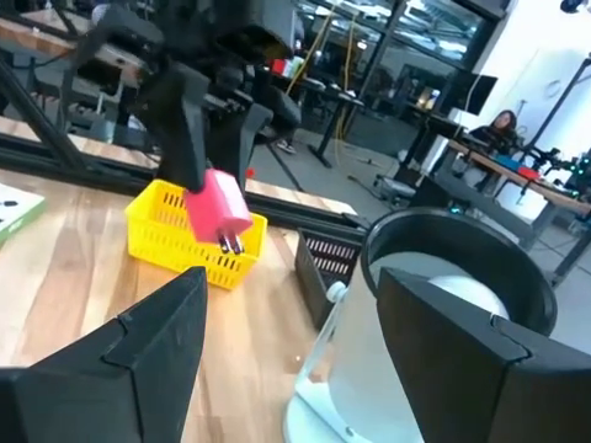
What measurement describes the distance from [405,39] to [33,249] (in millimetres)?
4659

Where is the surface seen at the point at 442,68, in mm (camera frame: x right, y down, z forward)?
(1591, -1673, 4482)

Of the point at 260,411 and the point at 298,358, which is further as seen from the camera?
the point at 298,358

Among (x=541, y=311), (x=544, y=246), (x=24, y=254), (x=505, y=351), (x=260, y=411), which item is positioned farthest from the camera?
(x=544, y=246)

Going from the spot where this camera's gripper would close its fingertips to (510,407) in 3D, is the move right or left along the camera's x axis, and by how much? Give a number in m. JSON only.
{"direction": "right", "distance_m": 0.030}

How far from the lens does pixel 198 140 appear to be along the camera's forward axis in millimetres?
219

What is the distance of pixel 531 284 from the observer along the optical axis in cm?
23.9

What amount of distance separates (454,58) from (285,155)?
221.5 cm

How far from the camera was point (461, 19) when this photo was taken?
4379 millimetres

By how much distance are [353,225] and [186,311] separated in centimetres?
67.1

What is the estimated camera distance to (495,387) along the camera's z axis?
0.065 meters

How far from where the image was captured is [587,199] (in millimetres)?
3107

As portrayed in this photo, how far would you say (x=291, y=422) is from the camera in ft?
1.028

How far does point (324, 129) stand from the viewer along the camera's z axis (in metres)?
4.563

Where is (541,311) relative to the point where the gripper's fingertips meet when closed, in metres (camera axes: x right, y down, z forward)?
(0.129, 0.030, 0.114)

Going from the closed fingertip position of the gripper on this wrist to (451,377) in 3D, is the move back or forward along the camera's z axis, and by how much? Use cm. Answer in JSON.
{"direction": "back", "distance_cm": 3.4}

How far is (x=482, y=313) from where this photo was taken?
8.0 centimetres

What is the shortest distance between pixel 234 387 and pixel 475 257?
21.3cm

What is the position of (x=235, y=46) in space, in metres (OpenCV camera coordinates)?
(-0.036, -0.105, 0.237)

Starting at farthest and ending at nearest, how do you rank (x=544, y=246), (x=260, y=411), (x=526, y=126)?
(x=526, y=126) > (x=544, y=246) > (x=260, y=411)

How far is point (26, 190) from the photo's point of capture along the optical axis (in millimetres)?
456

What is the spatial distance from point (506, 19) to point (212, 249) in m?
4.851

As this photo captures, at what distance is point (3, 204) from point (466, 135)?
413.5 centimetres

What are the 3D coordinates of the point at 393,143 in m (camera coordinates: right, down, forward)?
(1.113, -0.902, 4.714)

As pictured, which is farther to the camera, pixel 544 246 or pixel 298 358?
pixel 544 246

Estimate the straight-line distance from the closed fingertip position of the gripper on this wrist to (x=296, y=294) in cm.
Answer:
39.0

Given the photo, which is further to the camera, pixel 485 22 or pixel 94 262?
pixel 485 22
